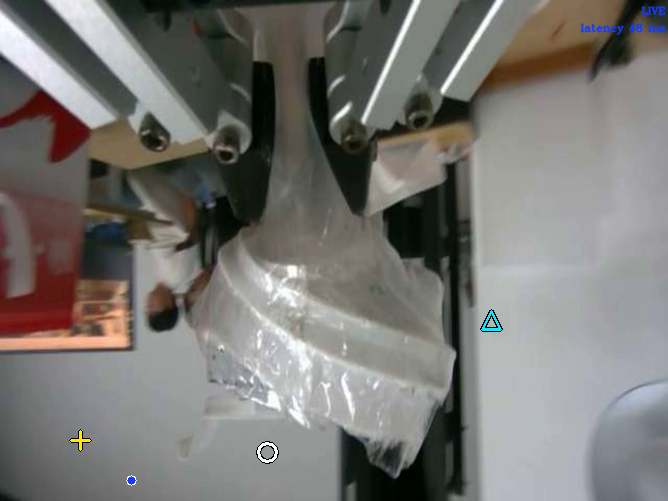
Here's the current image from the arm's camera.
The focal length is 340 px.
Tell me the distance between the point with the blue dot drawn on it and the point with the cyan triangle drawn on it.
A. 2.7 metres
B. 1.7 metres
A

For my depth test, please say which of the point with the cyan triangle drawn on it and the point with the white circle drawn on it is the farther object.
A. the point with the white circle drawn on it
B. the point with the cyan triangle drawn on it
A

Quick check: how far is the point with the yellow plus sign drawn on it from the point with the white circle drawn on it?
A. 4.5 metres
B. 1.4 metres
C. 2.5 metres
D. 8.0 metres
B

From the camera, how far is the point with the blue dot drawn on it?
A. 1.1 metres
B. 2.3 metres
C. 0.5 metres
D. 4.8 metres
B

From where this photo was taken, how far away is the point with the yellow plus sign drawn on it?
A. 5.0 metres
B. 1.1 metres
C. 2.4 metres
C

